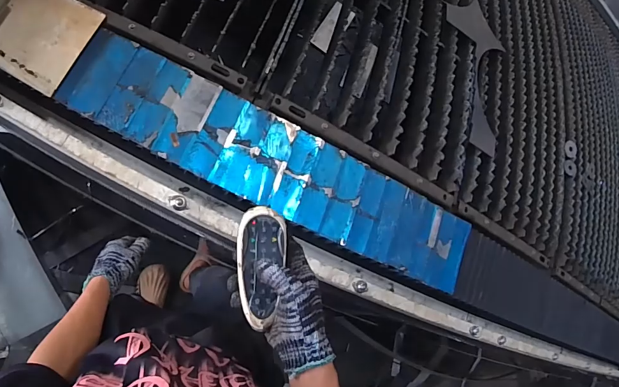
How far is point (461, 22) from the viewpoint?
4.176 feet

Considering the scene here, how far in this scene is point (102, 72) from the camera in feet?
2.370

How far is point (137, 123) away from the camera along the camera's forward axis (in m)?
0.745

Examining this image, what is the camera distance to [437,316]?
3.246 feet

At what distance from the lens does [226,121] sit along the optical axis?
835 millimetres

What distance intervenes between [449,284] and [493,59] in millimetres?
844

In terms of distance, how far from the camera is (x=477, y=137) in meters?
1.163

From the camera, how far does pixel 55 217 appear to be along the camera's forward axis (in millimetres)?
1226

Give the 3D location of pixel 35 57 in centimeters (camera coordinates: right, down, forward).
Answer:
(-55.3, -27.1, 62.4)

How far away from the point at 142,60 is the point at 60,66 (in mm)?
188

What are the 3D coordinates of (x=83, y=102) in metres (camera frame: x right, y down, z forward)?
(-0.460, -0.183, 0.693)

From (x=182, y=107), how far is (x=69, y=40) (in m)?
0.291

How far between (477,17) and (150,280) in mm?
1570

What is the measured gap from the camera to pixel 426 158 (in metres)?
1.146

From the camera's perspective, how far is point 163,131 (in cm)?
76.4

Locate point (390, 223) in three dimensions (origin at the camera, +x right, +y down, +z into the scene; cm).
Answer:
(20.7, 7.8, 97.6)
